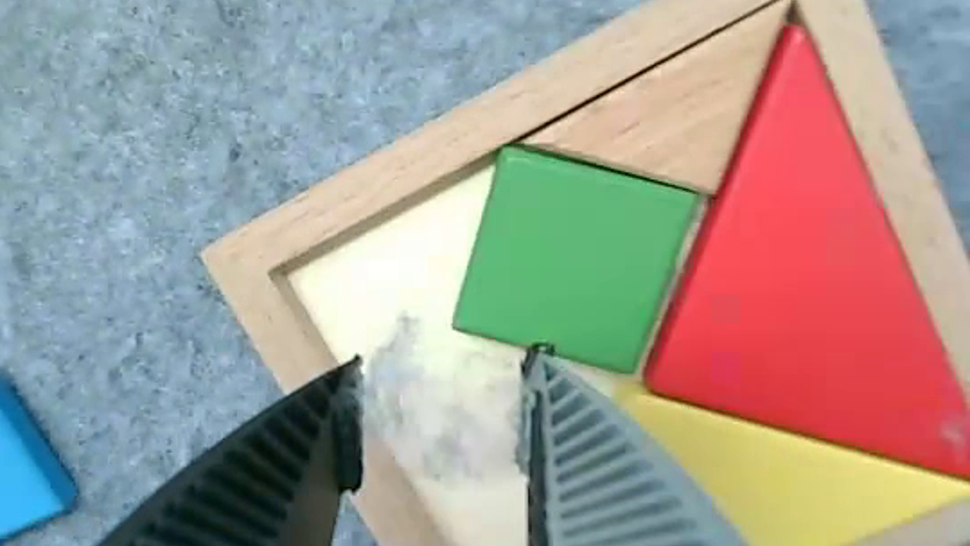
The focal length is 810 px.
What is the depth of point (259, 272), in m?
0.152
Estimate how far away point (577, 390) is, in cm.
11.5
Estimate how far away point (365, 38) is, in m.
0.148
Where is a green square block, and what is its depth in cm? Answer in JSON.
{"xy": [577, 243], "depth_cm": 14.5}
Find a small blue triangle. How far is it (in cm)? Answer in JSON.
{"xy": [9, 485], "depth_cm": 16.6}
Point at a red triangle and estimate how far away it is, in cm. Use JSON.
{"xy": [796, 329], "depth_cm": 14.6}
